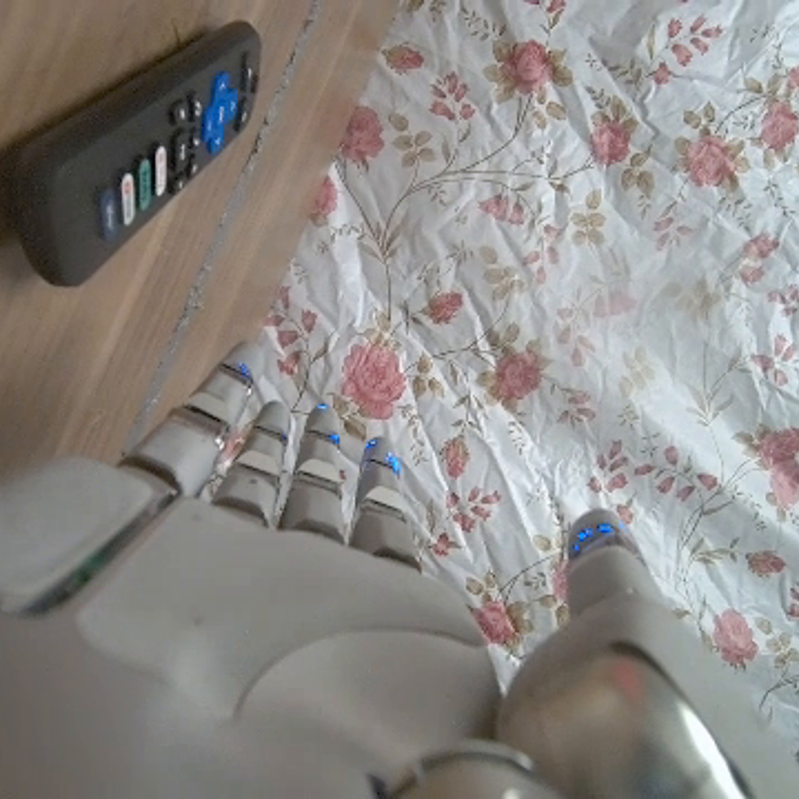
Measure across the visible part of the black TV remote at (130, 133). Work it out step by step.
True size: about 3.8 cm
Edge pixels: (99, 99), (182, 189)
Size in pixels = sqrt((182 - 99)^2 + (189 - 99)^2) = 122 px
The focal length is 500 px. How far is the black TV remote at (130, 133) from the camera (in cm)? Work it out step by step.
Depth = focal length * true size / size in pixels = 500 * 3.8 / 122 = 15.6 cm
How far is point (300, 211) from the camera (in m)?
0.519
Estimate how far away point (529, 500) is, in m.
0.592
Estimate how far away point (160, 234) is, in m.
0.232
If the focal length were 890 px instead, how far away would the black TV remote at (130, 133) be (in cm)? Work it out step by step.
Depth = focal length * true size / size in pixels = 890 * 3.8 / 122 = 27.7 cm
